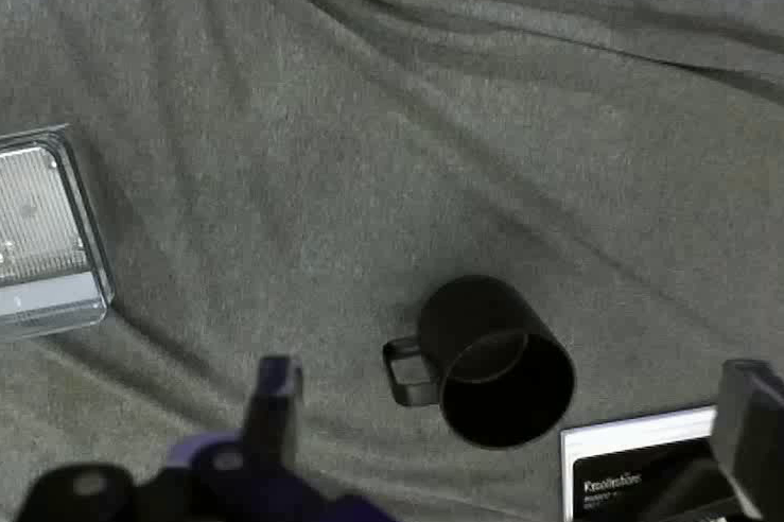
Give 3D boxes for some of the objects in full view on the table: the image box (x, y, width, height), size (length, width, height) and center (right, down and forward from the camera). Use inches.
black mug: [382, 276, 193, 172]; [3.9, 3.5, 3.6]; [2.2, 2.6, 20.2] in

